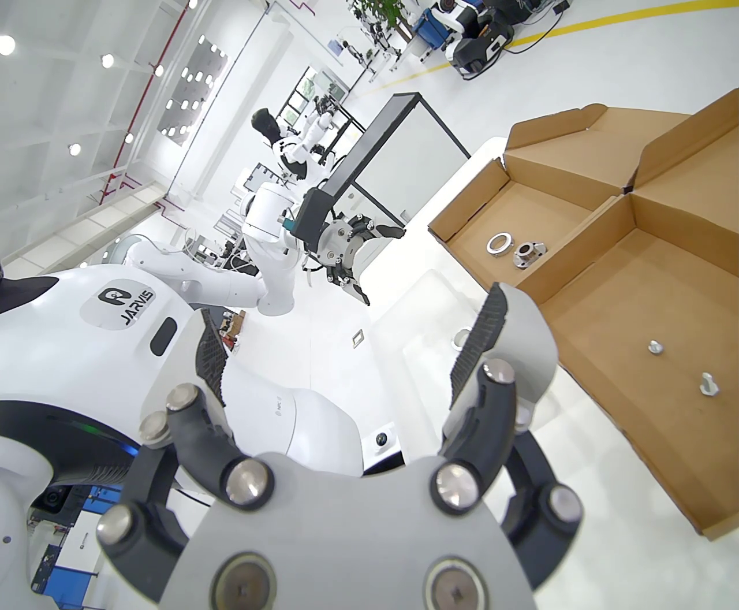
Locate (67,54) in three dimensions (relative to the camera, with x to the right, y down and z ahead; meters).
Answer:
(-3.420, -2.842, 2.903)

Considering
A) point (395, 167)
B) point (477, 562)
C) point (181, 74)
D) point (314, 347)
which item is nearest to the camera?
point (477, 562)

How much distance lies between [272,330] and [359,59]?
14.370 ft

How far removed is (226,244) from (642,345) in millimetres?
5585

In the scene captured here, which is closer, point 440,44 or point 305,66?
point 440,44

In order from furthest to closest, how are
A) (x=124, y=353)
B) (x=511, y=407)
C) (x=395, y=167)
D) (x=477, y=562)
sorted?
(x=395, y=167)
(x=124, y=353)
(x=511, y=407)
(x=477, y=562)

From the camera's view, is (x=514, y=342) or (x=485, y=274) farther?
(x=485, y=274)

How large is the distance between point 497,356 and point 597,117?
2.723 ft

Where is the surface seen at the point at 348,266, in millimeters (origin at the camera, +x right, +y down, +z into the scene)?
(-13, -40, 426)

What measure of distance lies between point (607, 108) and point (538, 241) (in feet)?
1.367

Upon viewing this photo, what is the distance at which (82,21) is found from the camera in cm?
280.3

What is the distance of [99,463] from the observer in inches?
12.14

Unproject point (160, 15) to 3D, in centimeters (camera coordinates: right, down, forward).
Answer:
(-284.3, -406.0, 370.3)

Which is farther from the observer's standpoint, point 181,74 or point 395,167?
point 181,74

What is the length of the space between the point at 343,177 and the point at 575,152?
74.9 cm

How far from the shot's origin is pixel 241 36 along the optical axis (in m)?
4.013

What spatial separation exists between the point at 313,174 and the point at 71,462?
194.8 cm

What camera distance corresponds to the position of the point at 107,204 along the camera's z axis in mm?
4827

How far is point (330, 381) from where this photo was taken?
7.000ft

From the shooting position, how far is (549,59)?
2062mm

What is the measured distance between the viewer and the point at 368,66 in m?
4.310

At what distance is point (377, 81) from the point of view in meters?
4.410

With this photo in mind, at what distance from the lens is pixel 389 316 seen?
710mm
